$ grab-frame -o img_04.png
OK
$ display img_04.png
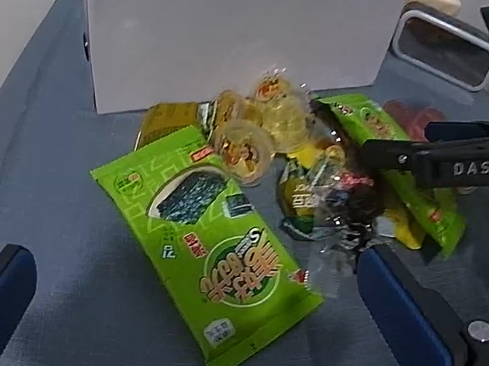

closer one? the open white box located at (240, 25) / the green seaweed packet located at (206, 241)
green seaweed packet
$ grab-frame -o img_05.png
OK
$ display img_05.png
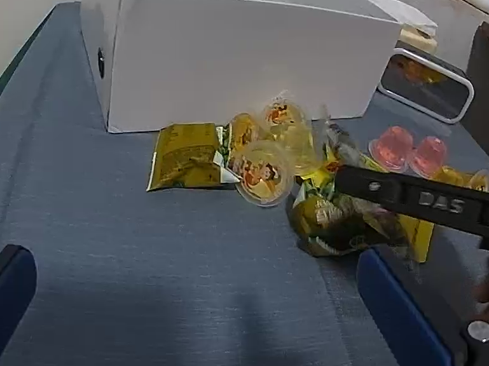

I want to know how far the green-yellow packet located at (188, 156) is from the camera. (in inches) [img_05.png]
10.9
